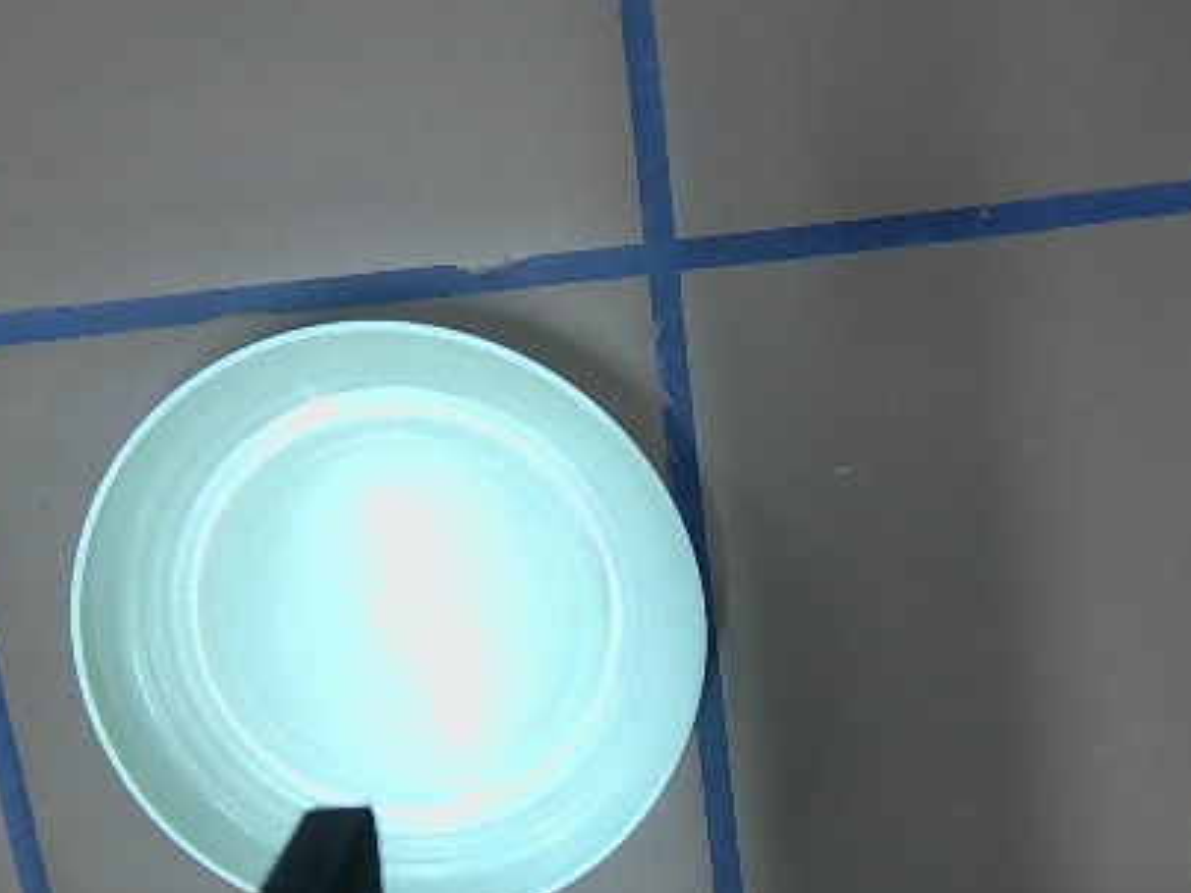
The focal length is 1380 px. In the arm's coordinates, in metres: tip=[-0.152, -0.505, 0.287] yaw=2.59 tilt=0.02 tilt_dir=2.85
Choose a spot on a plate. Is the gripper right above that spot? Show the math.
Plate: pixel (384, 570)
Where the gripper would land: (735, 446)
Gap right in the image ≈ -0.114 m
Gap up in the image ≈ -0.038 m
Image right, in the arm's axes = (cos(yaw), sin(yaw)) = (cos(2.59), sin(2.59)) = (-0.852, 0.524)
Image up, in the arm's axes = (-sin(yaw), cos(yaw)) = (-0.524, -0.852)
Move = gap right × image right + gap up × image up = -0.114 × (-0.852, 0.524) + (-0.038) × (-0.524, -0.852) = (0.117, -0.027) m
New position = tip + move = (-0.152, -0.505) + (0.117, -0.027) = (-0.035, -0.532) m
Distance to move = √(0.117² + (-0.027)²) = 0.120 m
Lined up (within 0.02 m)? 0.120 ≥ 0.02, so no
